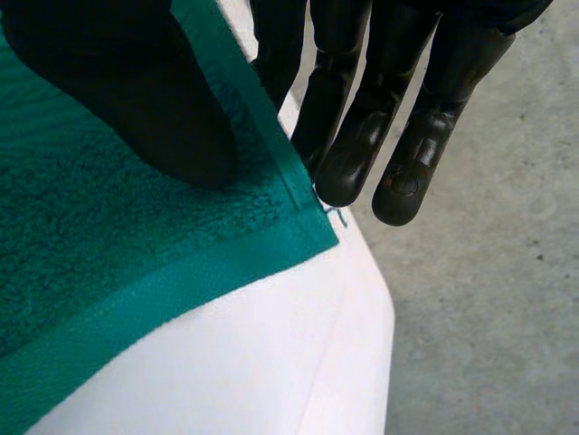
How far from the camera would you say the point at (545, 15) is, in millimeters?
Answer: About 392 millimeters
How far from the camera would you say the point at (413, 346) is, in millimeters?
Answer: About 588 millimeters
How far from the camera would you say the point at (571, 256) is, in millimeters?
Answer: About 465 millimeters
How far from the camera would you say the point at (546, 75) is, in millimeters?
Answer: About 410 millimeters
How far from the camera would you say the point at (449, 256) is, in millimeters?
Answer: About 518 millimeters
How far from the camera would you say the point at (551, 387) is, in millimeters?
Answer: About 535 millimeters
